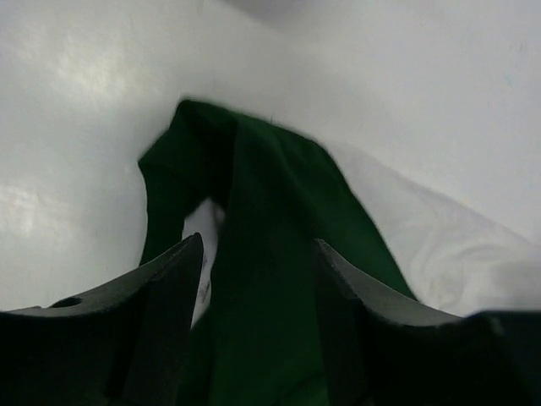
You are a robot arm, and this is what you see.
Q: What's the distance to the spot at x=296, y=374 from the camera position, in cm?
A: 27.8 cm
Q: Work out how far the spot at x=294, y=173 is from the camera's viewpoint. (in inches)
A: 9.3 in
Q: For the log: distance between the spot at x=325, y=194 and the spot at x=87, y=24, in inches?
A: 7.3 in
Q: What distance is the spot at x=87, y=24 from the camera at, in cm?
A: 18.2 cm
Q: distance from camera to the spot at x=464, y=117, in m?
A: 0.303 m
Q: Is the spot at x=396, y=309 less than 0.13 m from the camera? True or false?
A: true
